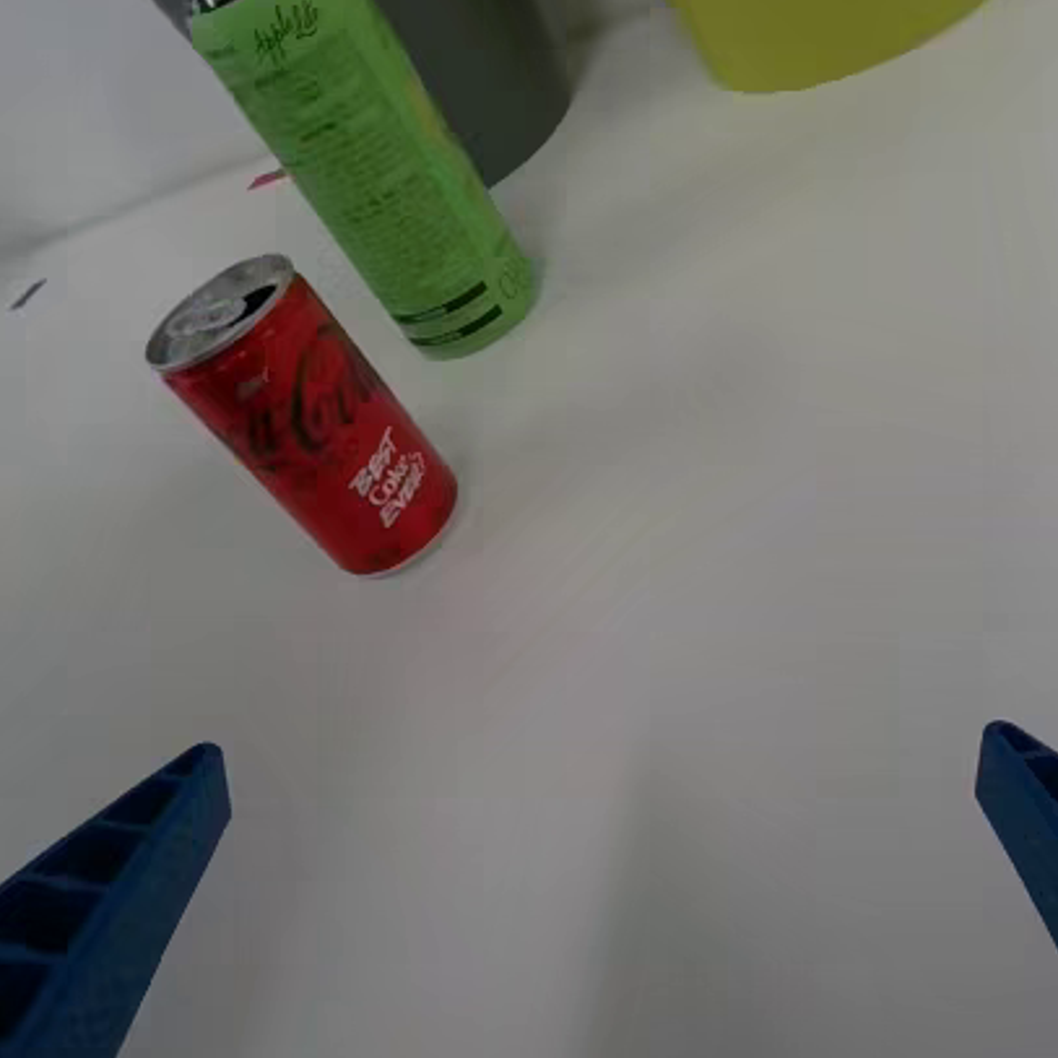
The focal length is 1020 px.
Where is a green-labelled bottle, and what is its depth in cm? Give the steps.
Pixel: (302, 45)
Opposite edges: (263, 139), (399, 40)
Span in the image = √((399 − 263)² + (139 − 40)²) = 168 px
Real span ≈ 6.3 cm
Distance from the camera = focal length × real span / span in the image = 1020 × 6.3 / 168 = 38.2 cm
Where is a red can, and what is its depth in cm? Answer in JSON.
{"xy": [258, 357], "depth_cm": 29.8}
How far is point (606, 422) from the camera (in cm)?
36.3
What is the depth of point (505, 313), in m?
0.433
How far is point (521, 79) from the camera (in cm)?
53.9
